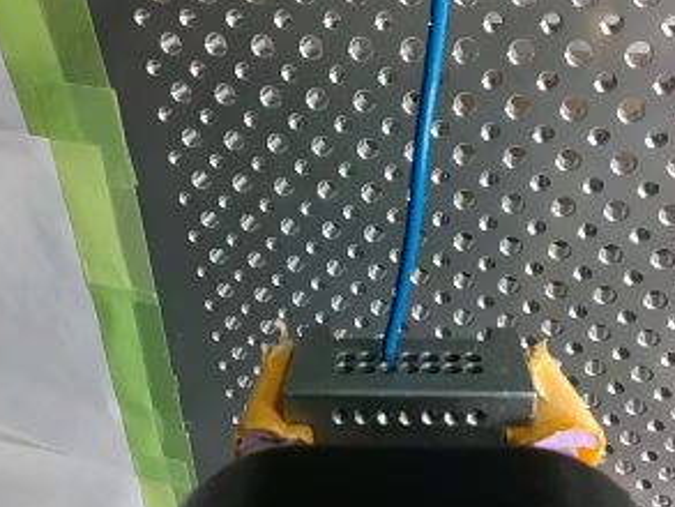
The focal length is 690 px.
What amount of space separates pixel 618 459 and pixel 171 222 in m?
0.246

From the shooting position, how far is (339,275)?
0.325 meters

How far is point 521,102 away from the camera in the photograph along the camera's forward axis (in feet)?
0.848

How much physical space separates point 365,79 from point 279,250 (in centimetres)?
9.5

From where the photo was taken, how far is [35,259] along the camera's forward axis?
388 mm

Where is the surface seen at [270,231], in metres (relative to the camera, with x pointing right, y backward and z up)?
(-0.031, -0.324, 0.010)

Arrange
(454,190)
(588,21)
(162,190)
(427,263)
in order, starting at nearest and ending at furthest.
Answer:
(588,21), (454,190), (427,263), (162,190)

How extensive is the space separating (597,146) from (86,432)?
0.363 meters

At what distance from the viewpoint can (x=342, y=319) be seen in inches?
13.30

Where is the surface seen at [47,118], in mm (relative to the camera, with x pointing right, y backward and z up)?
(-131, -331, 61)

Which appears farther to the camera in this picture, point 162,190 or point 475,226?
point 162,190

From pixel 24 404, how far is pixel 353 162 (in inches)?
12.21

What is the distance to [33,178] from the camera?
354 mm

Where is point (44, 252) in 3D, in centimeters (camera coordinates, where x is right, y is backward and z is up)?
(-15.3, -38.1, 0.0)

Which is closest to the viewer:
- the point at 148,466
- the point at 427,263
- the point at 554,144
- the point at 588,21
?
the point at 588,21

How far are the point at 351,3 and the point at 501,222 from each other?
0.104 metres

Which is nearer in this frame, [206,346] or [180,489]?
[206,346]

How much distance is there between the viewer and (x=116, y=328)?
0.391 metres

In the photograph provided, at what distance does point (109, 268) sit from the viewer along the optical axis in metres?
0.369

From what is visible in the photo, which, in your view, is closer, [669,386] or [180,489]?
[669,386]

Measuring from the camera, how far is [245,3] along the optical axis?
0.891 ft

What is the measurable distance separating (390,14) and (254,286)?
0.149m

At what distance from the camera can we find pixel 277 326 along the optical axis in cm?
35.4
